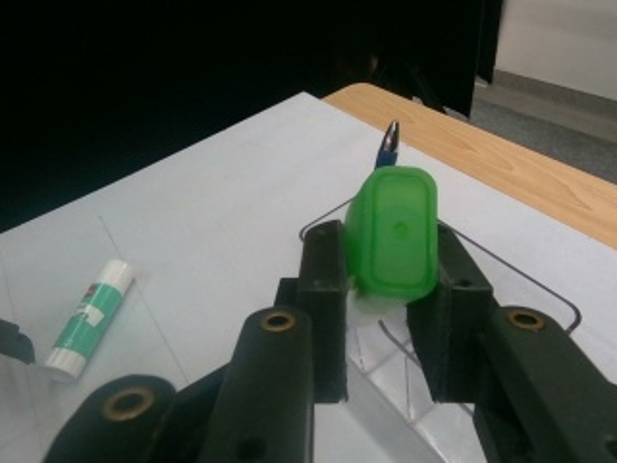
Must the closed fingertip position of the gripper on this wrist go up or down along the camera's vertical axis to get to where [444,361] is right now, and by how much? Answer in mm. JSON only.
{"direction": "down", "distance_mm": 18}

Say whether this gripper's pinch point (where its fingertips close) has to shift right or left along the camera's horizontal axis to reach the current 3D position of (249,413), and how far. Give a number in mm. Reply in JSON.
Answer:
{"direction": "left", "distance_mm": 24}

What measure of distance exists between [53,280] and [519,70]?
180.5 centimetres

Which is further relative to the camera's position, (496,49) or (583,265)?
(496,49)

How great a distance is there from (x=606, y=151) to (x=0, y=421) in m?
1.611

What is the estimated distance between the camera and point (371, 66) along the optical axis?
146.8cm

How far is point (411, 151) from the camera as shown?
1.441 feet

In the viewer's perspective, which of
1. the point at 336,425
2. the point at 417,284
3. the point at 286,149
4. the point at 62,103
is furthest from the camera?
the point at 62,103

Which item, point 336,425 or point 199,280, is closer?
point 336,425

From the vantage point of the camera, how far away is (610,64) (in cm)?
135.3

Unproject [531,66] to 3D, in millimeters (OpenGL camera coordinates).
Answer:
(885, 655, -1595)

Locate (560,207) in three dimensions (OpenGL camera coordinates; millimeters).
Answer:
(230, 22, -366)

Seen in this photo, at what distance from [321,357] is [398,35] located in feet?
5.015

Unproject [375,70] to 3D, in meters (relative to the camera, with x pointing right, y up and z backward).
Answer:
(0.240, 0.577, -1.486)

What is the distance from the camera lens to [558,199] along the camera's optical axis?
1.223 ft

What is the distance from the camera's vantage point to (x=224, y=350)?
305 mm

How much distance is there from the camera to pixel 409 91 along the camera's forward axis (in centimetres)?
147.6

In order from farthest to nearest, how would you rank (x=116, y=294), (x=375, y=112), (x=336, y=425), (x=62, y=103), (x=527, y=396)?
(x=62, y=103), (x=375, y=112), (x=116, y=294), (x=336, y=425), (x=527, y=396)

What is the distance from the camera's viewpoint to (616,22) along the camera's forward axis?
1280mm

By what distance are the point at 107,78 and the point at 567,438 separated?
3.274 ft

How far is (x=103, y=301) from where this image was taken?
334 mm

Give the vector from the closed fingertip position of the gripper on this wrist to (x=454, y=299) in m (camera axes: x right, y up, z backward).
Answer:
(0.009, -0.006, 0.037)

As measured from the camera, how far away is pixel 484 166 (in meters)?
0.426

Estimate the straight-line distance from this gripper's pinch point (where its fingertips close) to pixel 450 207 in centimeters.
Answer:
27.7

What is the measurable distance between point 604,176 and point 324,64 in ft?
3.059

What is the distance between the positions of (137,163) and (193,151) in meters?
0.544

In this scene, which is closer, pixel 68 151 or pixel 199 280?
pixel 199 280
